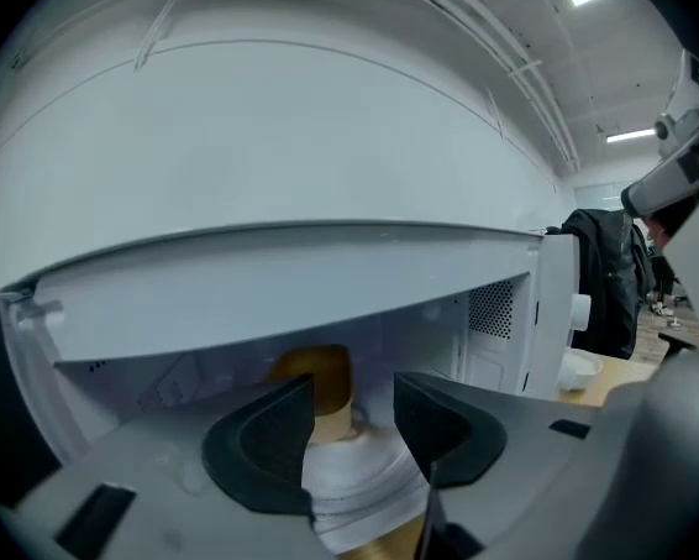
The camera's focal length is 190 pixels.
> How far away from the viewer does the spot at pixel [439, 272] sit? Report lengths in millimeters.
70 mm, roughly.
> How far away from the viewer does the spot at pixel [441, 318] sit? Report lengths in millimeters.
208 mm, roughly.
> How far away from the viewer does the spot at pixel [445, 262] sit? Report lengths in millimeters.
71 mm, roughly.
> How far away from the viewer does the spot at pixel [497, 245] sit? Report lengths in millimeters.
87 mm, roughly.
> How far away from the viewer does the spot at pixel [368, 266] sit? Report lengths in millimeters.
59 mm, roughly.
